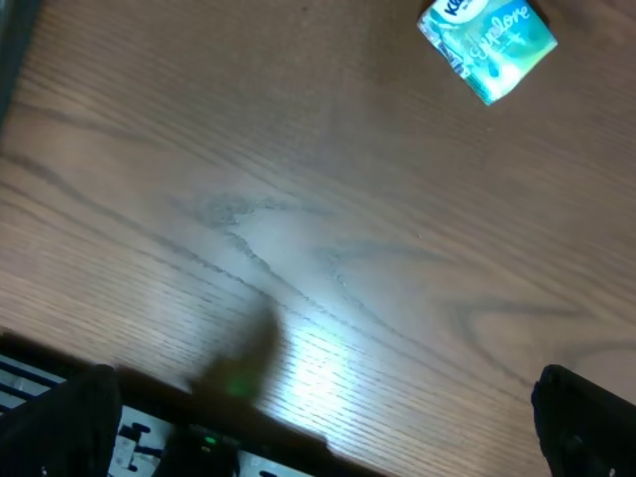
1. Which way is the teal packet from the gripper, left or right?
Should be right.
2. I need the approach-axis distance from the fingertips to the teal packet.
8.9 inches in the pointing direction.
